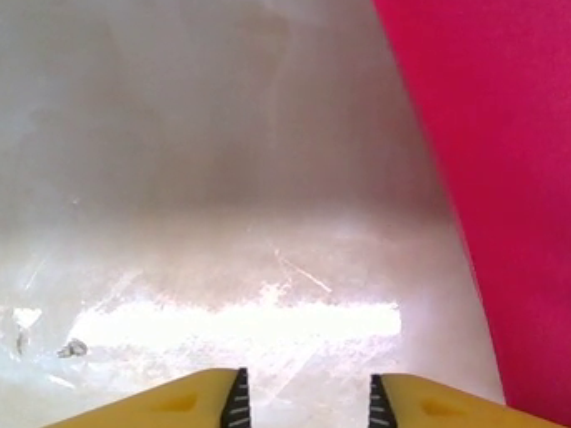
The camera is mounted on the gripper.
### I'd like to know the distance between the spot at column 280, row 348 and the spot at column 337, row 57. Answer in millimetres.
60

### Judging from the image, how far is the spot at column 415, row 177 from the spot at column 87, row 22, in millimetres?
67

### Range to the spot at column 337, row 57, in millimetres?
119

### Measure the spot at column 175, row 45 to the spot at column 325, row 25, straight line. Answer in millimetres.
27

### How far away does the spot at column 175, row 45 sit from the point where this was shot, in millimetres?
116

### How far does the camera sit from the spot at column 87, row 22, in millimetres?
113

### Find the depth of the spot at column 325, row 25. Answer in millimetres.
117

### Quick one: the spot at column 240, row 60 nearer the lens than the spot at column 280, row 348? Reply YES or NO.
YES

